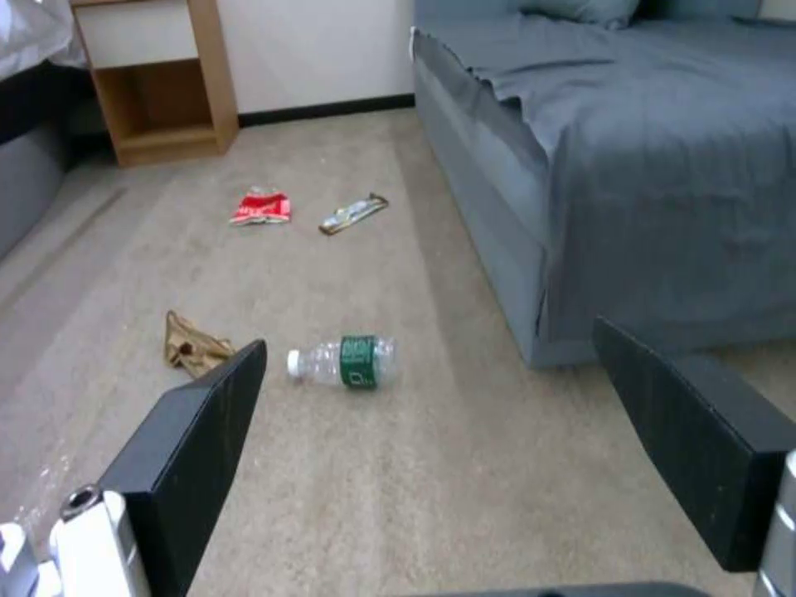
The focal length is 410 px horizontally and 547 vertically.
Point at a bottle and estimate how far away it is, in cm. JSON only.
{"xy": [357, 361], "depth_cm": 63.2}
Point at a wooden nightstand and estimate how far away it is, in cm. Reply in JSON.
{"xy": [156, 52], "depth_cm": 143.7}
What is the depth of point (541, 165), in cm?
51.5
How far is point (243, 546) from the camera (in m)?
0.489
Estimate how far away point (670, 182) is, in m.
0.477
